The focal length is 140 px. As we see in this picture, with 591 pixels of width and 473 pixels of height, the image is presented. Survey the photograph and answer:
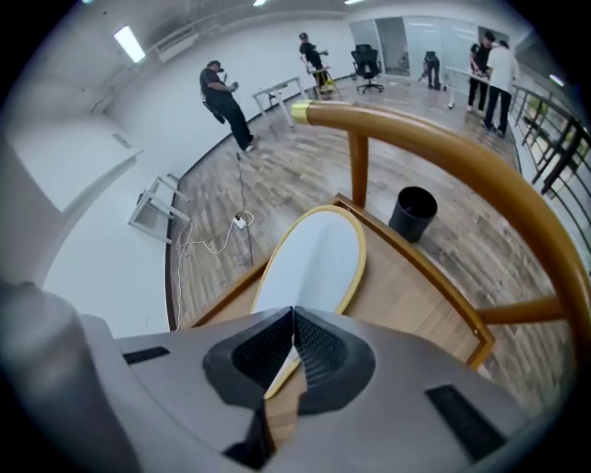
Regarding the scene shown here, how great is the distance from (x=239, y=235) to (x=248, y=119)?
393.5cm

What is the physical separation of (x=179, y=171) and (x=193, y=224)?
110.39 inches

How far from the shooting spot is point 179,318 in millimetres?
1103

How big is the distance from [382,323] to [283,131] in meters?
2.742

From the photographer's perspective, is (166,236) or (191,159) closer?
(166,236)

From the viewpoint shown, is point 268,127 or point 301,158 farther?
point 268,127

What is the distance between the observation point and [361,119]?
0.281 feet

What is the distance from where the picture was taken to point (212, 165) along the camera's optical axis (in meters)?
2.537

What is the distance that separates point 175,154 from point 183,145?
0.317m

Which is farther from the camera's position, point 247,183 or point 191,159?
point 191,159

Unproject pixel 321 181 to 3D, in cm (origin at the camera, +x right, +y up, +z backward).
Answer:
(24.7, 52.9, -119.5)

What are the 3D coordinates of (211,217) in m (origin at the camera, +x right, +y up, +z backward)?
(-1.055, 0.285, -1.605)

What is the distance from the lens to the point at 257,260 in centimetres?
106.9

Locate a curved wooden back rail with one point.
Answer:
[443, 158]

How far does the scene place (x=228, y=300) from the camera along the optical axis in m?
0.205

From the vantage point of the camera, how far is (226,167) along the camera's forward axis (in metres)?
2.150

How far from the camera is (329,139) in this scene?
147.0 centimetres

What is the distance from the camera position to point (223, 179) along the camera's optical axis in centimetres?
195.6
